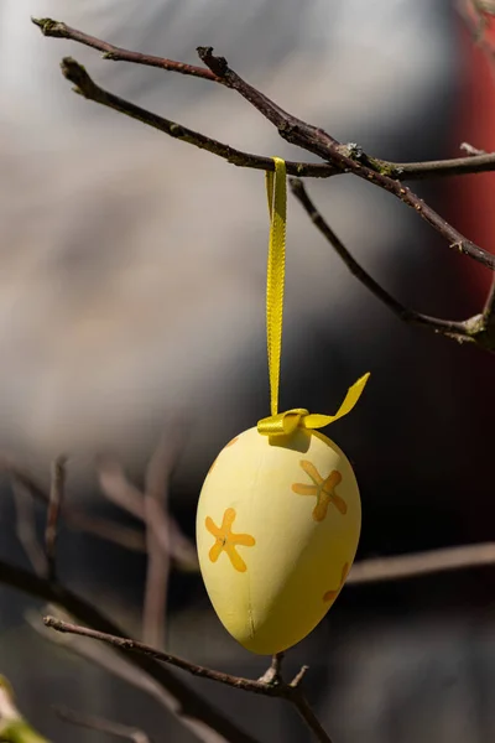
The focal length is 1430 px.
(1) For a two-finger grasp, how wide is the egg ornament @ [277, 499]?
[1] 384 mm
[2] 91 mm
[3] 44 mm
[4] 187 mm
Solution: [3]
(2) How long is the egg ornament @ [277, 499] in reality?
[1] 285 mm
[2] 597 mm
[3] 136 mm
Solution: [3]
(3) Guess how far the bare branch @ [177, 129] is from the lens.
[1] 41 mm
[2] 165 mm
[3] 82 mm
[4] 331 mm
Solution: [4]
